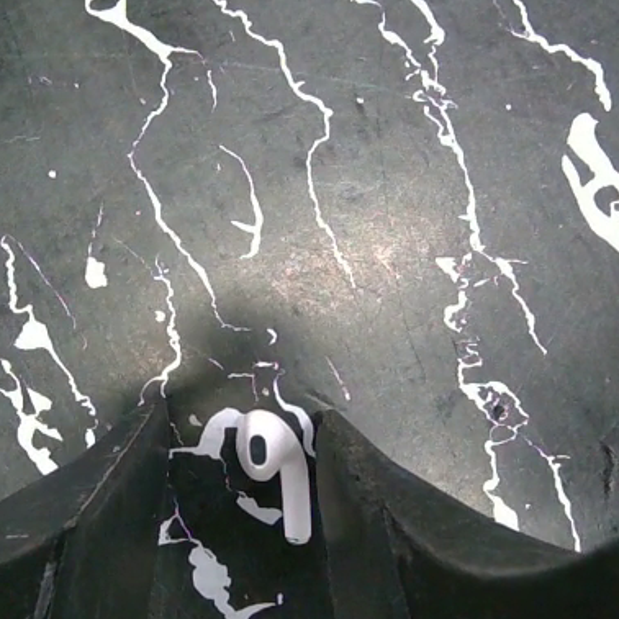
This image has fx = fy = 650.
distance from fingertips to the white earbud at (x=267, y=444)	1 cm
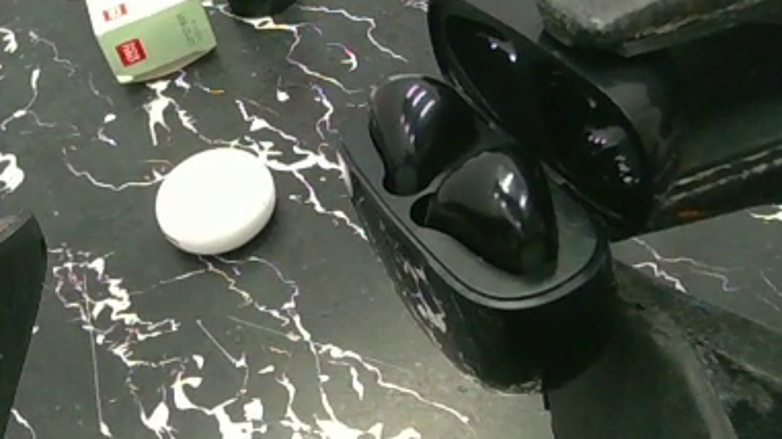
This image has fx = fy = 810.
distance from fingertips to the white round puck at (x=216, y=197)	18 cm
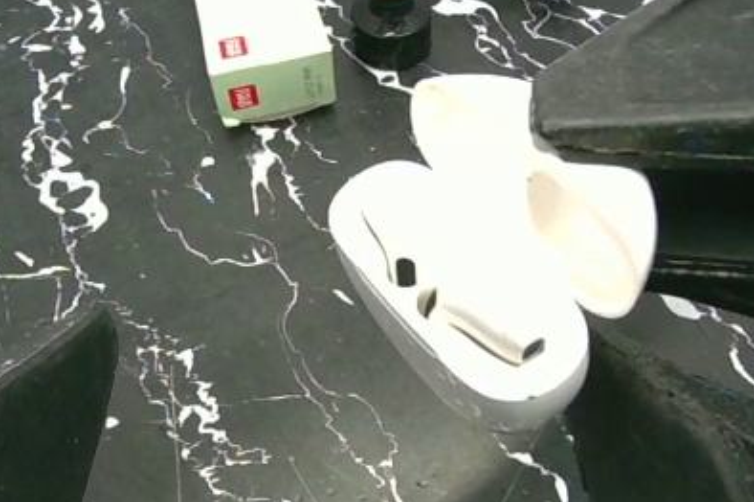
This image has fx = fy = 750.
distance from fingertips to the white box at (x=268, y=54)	21 cm
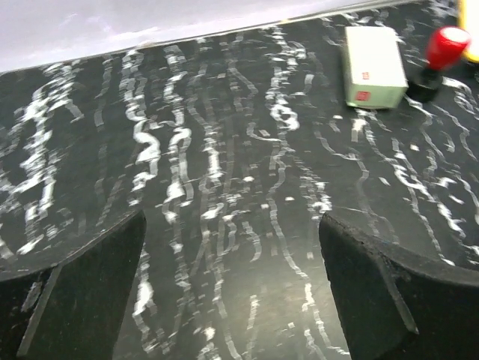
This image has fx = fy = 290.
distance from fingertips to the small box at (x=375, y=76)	28 cm
